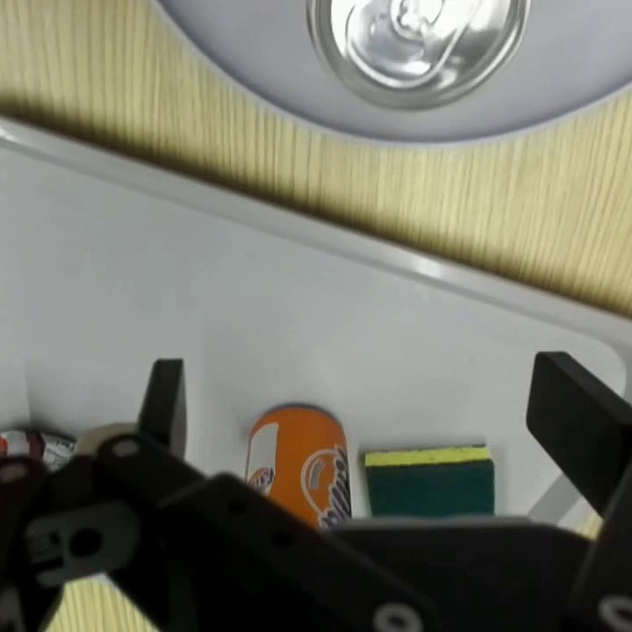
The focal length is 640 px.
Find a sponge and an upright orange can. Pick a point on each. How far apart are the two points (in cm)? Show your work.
Sponge: pixel (429, 487), depth ≈ 36.6 cm
Upright orange can: pixel (296, 460), depth ≈ 32.7 cm
Gap across the image ≈ 8.3 cm
Depth gap = 36.6 - 32.7 = 3.9 cm
Total distance = √(gap across the image² + depth gap²) = √(8.3² + 3.9²) = 9.2 cm
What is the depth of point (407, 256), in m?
0.294
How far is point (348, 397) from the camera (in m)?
0.353
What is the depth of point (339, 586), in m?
0.075
